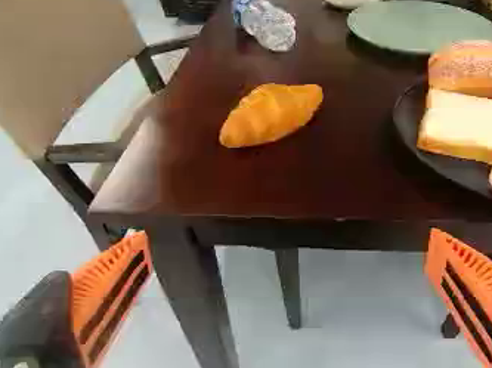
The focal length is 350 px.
Would you mind estimating how wide the golden croissant at pixel (272, 111) is? In cm, please.

6.2 cm

Check which of the green plate at pixel (398, 25) and the black plate at pixel (470, 173) is farther from the camera.

The green plate

What distance separates the golden croissant at pixel (272, 111) from the camera? In cm, please.

37.6 cm

